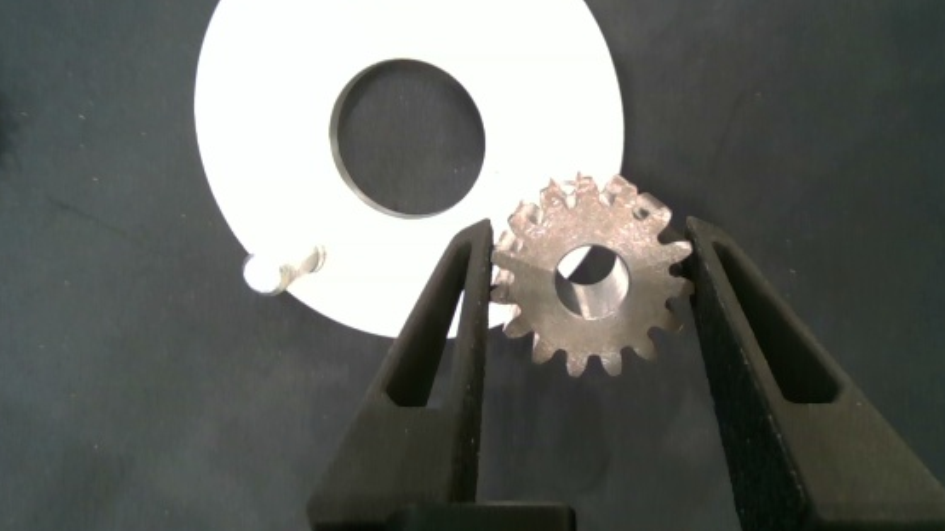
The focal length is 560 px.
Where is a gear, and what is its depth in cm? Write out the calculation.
Pixel: (589, 320)
Endpoints: (592, 181), (592, 354)
Size in the image = 354 − 181 = 173 px
True size ≈ 3.5 cm
Depth = focal length × true size ÷ size in the image = 560 × 3.5 ÷ 173 = 11.3 cm
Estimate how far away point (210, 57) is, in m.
0.176
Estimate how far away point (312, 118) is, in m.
0.181
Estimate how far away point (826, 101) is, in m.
0.176
